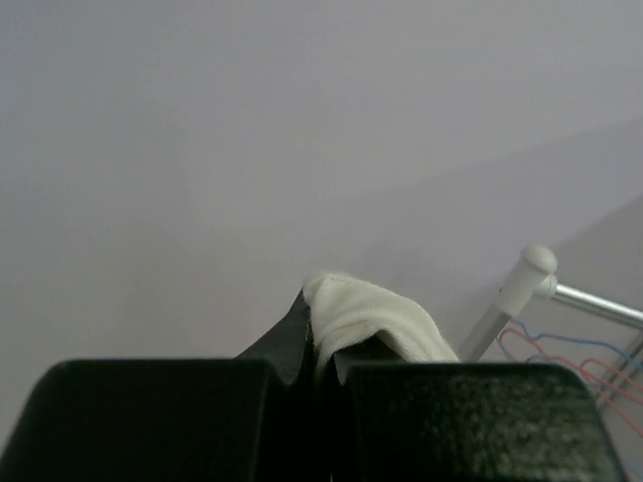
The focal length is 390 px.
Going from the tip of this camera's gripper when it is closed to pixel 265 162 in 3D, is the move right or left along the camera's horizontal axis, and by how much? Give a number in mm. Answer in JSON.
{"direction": "left", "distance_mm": 63}

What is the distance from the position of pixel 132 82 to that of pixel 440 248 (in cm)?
41.4

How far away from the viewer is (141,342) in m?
0.513

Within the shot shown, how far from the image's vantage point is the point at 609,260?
0.629 m

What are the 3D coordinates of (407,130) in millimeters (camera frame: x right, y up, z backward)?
(94, 130, -447)

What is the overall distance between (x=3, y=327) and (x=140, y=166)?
0.269m

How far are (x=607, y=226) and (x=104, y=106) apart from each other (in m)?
0.684

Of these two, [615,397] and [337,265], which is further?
[615,397]

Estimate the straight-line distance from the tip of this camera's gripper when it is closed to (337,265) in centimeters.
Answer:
36.8

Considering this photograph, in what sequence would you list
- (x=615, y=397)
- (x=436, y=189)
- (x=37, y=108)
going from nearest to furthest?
1. (x=37, y=108)
2. (x=436, y=189)
3. (x=615, y=397)

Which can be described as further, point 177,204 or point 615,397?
point 615,397

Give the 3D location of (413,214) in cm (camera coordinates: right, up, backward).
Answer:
(11.4, 3.8, -50.4)

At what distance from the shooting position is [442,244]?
538mm

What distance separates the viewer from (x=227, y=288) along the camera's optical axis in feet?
1.639

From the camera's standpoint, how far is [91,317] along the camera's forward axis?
0.480m

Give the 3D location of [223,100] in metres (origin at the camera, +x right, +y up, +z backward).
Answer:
(-0.102, 0.144, -0.392)

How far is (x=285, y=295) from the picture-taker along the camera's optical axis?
1.716 ft

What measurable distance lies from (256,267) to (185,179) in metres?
0.138

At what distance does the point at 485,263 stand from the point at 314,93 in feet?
1.144

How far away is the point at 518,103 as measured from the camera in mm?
462

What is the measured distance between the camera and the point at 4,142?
0.369 meters

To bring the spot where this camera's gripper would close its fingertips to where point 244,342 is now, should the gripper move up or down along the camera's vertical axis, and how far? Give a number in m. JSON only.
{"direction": "down", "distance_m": 0.121}

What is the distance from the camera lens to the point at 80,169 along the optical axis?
39.5cm

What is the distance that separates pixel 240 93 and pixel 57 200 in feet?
0.723

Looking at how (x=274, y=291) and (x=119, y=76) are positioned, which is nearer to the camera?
(x=119, y=76)

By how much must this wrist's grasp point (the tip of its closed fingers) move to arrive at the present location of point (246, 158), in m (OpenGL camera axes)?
(-0.083, 0.111, -0.275)

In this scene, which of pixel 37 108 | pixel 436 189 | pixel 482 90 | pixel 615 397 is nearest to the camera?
pixel 37 108
